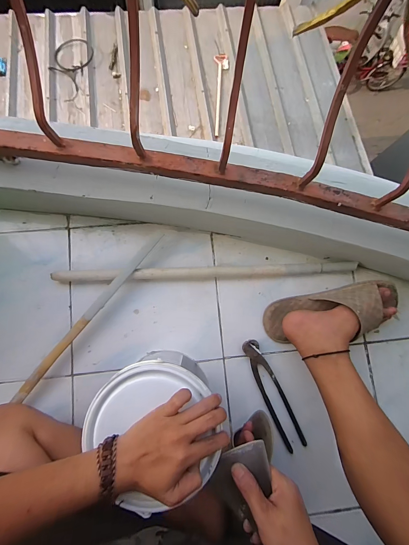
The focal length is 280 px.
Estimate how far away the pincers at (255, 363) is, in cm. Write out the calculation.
Edge pixels: (243, 343), (293, 451)
Actual span ≈ 23.8 cm
Span in pixels = √((293 - 243)² + (451 - 343)²) = 119 px
Depth = focal length × actual span / span in pixels = 280 × 23.8 / 119 = 56.0 cm
